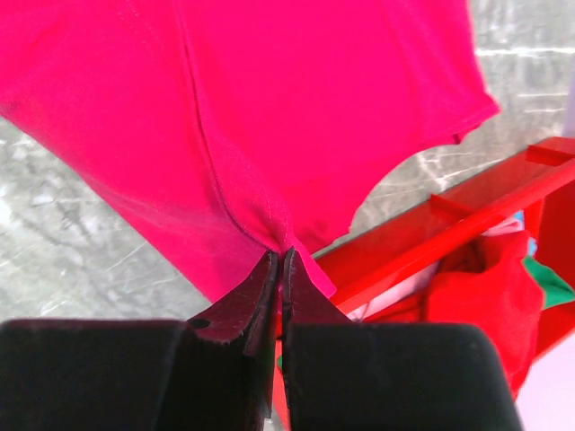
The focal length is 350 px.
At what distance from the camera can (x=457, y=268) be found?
0.300m

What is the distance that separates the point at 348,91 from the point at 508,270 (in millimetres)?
172

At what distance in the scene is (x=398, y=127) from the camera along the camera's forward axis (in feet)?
0.978

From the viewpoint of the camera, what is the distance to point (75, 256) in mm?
230

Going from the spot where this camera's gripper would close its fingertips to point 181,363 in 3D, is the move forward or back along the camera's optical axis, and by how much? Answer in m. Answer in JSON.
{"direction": "back", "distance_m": 0.116}

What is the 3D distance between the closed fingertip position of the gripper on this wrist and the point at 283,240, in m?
0.021

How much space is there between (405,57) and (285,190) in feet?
0.461

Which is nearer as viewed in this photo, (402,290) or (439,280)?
(439,280)

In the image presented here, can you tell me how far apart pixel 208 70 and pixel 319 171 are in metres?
0.114

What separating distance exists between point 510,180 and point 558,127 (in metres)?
0.142

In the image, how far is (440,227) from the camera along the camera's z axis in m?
0.310

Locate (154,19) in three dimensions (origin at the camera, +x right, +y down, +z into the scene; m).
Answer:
(-0.078, -0.108, 0.195)

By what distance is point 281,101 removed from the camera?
0.251 metres

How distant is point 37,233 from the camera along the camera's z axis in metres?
0.215

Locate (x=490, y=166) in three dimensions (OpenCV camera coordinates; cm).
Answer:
(21.7, -5.2, 39.0)

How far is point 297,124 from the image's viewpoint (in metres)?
0.264

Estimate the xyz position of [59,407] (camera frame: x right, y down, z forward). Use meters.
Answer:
(-0.020, 0.016, 0.029)

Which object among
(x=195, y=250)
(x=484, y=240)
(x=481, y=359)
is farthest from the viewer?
(x=484, y=240)

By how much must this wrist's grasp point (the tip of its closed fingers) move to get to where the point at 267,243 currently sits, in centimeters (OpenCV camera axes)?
(-0.8, -0.3, 2.9)

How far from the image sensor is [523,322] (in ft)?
1.007

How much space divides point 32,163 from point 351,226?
9.64 inches

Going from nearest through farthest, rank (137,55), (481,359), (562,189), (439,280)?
(481,359) → (137,55) → (439,280) → (562,189)

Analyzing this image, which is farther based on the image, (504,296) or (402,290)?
(402,290)

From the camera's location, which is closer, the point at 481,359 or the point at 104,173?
the point at 481,359

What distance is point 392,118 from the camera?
0.961 ft

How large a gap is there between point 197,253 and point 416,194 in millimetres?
224

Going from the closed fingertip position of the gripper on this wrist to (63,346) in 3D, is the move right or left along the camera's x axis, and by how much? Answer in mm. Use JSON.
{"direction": "left", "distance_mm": 16}
